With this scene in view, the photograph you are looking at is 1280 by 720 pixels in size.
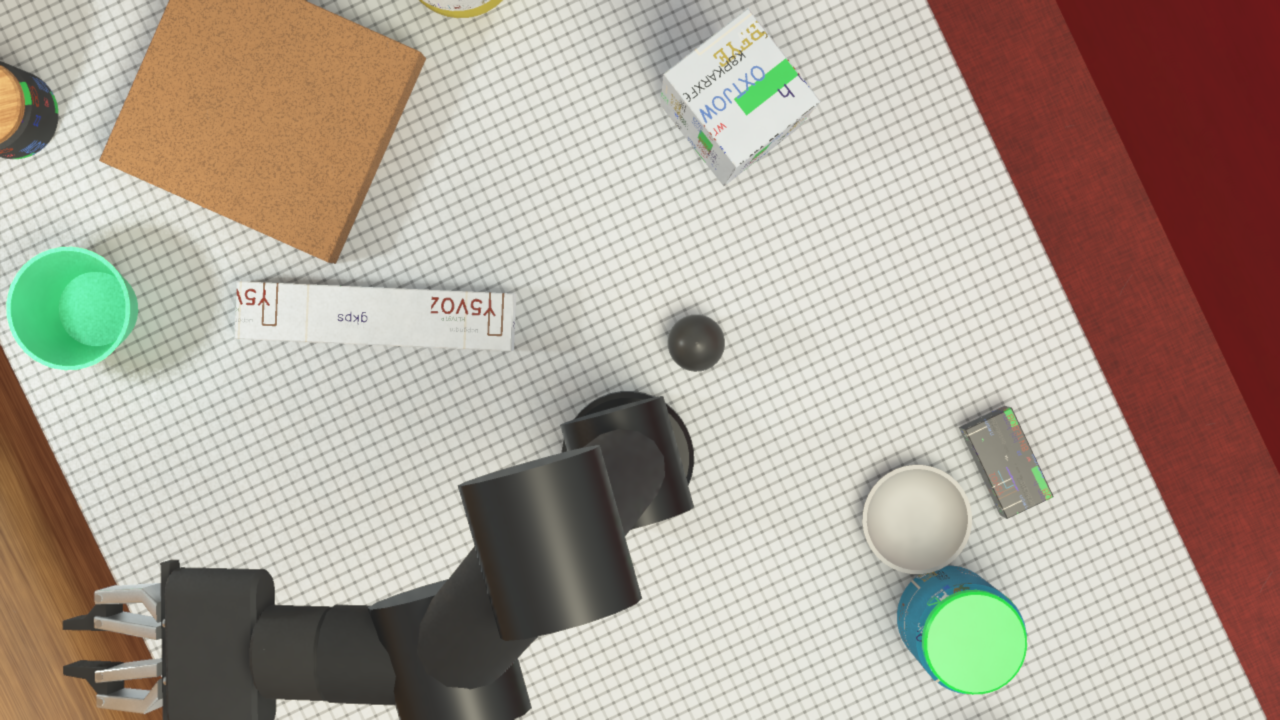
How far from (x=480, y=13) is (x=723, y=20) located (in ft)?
0.60

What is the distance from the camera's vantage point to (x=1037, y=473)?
1.58 m

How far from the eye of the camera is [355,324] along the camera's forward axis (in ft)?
5.17

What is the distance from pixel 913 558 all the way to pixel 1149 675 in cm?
20.1

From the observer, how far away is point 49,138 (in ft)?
5.23

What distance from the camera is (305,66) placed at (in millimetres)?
1564

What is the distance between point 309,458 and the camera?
161.2 centimetres

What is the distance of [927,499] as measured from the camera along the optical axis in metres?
1.61

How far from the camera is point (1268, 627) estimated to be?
2300mm

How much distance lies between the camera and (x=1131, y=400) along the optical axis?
229.5 cm

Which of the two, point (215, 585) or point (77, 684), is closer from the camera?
point (215, 585)

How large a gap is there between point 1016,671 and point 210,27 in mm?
737

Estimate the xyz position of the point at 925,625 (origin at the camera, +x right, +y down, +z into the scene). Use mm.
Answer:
(198, 184, 1485)

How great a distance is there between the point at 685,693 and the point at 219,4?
2.021ft

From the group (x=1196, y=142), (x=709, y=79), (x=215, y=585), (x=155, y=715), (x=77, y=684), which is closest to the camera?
(x=215, y=585)

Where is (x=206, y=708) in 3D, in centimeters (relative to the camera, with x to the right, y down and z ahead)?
(-25.3, 20.3, 125.0)

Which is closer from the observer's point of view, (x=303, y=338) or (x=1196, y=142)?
(x=303, y=338)
